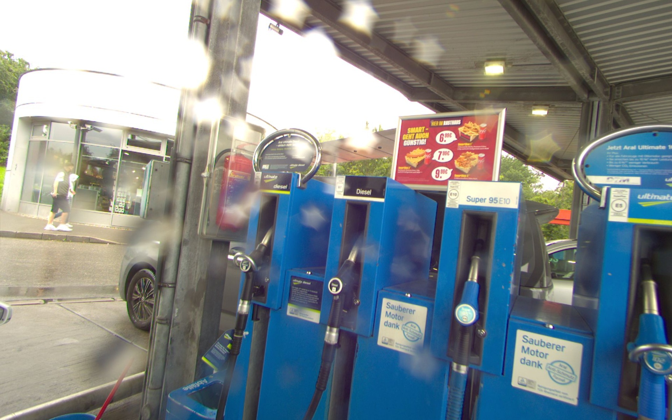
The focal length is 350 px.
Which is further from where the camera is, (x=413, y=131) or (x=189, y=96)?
(x=189, y=96)

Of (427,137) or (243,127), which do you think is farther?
(243,127)

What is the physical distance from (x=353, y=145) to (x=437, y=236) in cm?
1237

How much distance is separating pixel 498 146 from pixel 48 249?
991cm

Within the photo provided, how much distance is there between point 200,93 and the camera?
2016mm

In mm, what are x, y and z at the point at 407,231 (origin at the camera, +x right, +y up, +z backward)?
(272, -46, -1335)

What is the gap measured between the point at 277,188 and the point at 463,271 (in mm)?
1448

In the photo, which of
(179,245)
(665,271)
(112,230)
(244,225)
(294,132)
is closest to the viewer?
(294,132)

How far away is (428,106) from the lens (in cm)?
145

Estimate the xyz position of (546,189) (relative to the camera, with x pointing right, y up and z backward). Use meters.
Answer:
(0.66, 0.09, -1.10)

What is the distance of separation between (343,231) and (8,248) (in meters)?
9.25

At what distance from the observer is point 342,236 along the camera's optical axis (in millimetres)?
1651

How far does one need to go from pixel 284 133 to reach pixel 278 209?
11.7 inches

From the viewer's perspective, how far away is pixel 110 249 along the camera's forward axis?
9098mm

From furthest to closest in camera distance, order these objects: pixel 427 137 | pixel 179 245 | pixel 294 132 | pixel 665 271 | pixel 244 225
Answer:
1. pixel 665 271
2. pixel 179 245
3. pixel 244 225
4. pixel 294 132
5. pixel 427 137

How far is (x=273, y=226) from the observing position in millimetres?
2117

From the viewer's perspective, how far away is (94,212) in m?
13.0

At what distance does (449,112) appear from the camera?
4.56 ft

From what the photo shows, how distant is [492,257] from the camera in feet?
6.85

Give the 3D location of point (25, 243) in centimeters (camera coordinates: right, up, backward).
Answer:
(-739, -56, -817)

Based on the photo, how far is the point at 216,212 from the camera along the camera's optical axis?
1750mm

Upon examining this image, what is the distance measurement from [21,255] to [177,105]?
7.37 metres
